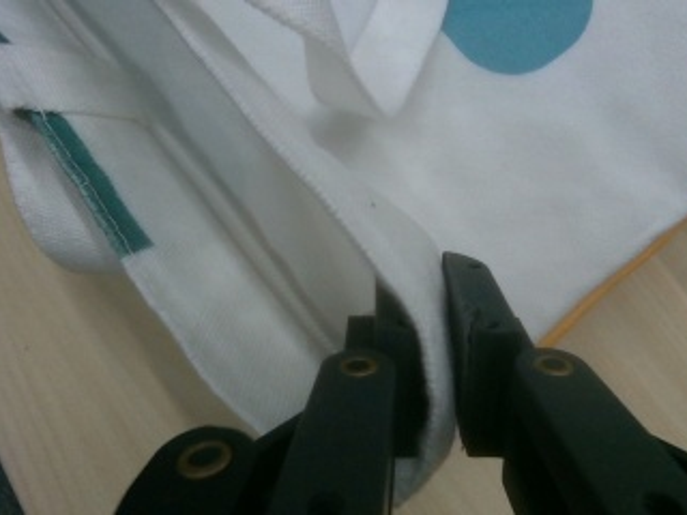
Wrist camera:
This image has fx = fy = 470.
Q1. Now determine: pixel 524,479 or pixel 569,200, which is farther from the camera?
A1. pixel 569,200

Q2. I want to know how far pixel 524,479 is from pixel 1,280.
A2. 18.7 centimetres

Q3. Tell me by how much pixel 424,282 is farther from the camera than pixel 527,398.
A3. 3.0 centimetres

